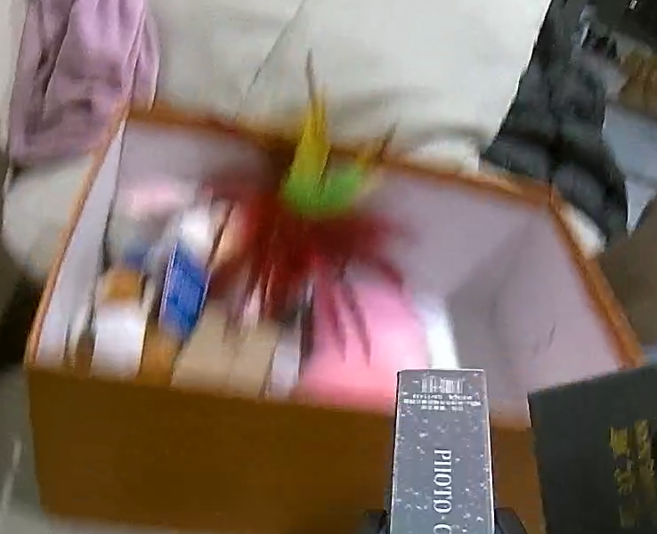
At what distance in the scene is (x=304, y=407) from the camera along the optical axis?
0.819ft

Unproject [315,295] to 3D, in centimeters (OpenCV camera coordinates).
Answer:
(-0.8, 1.6, 38.9)

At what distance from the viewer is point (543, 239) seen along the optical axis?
44.8cm

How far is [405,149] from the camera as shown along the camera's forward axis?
60.9 cm

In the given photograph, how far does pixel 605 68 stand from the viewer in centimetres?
326.9

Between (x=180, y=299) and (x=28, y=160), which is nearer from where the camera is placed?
(x=180, y=299)

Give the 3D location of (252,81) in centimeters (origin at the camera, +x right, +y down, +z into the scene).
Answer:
(-7.2, -16.8, 58.4)

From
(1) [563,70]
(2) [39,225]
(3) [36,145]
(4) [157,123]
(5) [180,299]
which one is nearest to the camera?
(5) [180,299]

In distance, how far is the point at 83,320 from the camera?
1.038 ft

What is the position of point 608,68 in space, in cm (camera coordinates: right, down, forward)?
(145.9, -112.6, 327.6)

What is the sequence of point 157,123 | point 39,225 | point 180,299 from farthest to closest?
point 39,225
point 157,123
point 180,299

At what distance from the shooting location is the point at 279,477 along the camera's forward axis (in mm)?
278

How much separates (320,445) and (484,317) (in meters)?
0.269

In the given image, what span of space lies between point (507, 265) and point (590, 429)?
1.035ft

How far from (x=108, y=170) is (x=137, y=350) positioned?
0.117m

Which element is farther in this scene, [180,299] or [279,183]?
[279,183]

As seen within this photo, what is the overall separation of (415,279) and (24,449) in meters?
0.295

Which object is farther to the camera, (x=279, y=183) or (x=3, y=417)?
(x=279, y=183)

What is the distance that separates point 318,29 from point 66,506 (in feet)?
1.536

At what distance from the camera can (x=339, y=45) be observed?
0.600m

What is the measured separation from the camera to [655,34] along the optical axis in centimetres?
342.3

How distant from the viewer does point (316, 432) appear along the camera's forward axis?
0.854 ft

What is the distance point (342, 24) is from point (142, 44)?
185 millimetres
